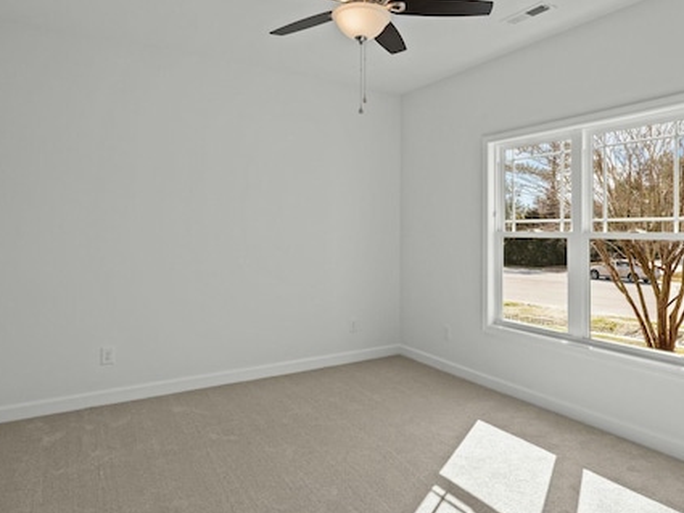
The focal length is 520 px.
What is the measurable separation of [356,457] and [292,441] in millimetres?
464

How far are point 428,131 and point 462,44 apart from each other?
1183 millimetres

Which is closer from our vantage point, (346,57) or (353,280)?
(346,57)

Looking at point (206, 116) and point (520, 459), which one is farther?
point (206, 116)

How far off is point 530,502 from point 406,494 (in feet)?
1.93

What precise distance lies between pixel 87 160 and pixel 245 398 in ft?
6.91

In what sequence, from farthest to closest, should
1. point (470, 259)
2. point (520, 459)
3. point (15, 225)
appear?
point (470, 259) → point (15, 225) → point (520, 459)

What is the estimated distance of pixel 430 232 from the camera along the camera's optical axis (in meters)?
4.85

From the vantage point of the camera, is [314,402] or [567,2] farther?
[314,402]

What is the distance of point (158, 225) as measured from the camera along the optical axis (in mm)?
4150

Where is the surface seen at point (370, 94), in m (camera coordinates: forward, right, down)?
(5.06, 0.30, -1.63)

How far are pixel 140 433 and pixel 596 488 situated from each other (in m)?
2.68

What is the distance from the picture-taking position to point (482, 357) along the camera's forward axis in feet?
14.0

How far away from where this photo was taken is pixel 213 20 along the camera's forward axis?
136 inches

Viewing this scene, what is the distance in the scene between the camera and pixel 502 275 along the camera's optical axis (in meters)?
4.23

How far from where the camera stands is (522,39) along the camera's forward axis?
11.7 feet

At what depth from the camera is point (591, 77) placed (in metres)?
3.22

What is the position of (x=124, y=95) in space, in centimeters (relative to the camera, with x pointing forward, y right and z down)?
(397, -162, -122)

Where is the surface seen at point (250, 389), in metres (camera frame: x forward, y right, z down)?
(4.28, -0.72, 1.06)

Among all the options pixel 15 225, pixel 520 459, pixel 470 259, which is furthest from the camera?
pixel 470 259

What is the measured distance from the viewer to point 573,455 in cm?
290

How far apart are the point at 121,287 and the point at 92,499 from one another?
1758mm

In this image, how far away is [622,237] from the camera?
324cm
